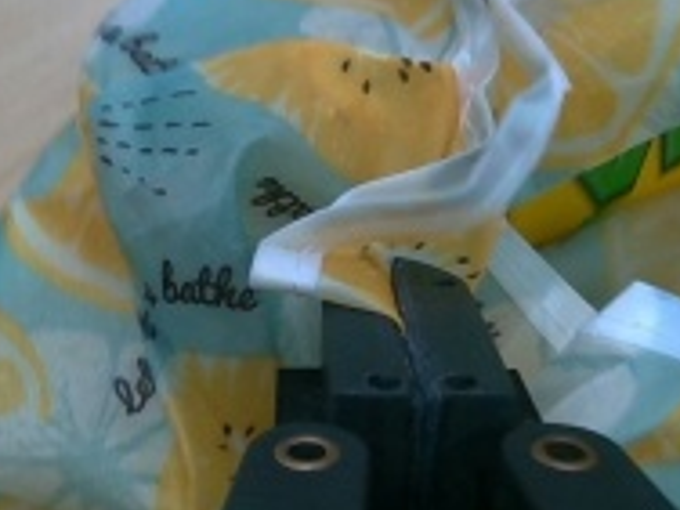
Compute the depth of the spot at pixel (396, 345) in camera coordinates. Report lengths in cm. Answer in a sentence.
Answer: The spot at pixel (396, 345) is at a depth of 9.0 cm.
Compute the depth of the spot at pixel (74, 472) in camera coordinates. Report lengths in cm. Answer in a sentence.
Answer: The spot at pixel (74, 472) is at a depth of 11.4 cm.
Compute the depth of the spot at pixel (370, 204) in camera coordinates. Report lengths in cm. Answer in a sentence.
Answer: The spot at pixel (370, 204) is at a depth of 10.0 cm.
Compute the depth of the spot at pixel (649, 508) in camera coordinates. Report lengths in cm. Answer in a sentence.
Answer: The spot at pixel (649, 508) is at a depth of 6.4 cm.
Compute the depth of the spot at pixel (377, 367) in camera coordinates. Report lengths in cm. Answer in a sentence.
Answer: The spot at pixel (377, 367) is at a depth of 8.4 cm.
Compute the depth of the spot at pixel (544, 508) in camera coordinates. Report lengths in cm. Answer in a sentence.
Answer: The spot at pixel (544, 508) is at a depth of 6.4 cm.
